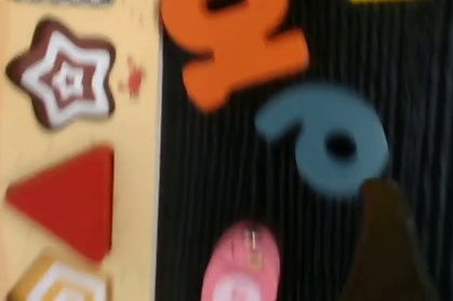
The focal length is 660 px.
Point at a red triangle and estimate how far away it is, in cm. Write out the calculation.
Pixel: (68, 196)
Edges: (7, 201), (111, 204)
Apparent span = √((111 - 7)² + (204 - 201)²) = 104 px
Actual span ≈ 3.1 cm
Distance = focal length × actual span / apparent span = 660 × 3.1 / 104 = 19.7 cm
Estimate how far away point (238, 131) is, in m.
0.189
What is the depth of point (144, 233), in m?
0.199
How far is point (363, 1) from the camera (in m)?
0.181
